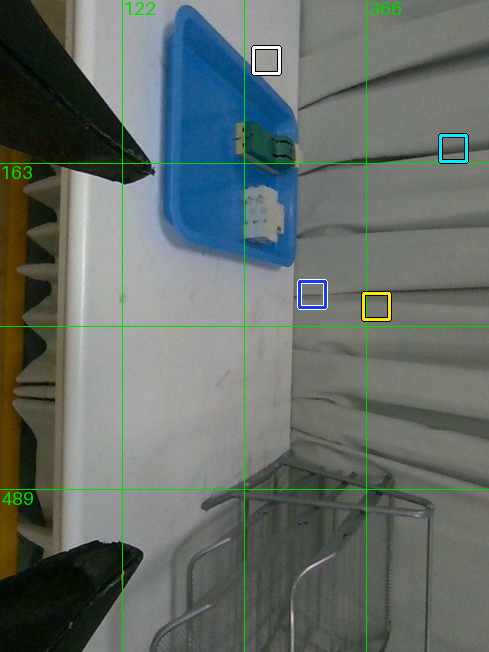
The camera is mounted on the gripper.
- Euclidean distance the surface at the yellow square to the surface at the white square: 42 centimeters
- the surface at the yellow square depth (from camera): 68 centimeters
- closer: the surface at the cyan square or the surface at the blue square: The surface at the cyan square
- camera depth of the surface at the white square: 69 centimeters
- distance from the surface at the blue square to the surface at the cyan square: 30 centimeters
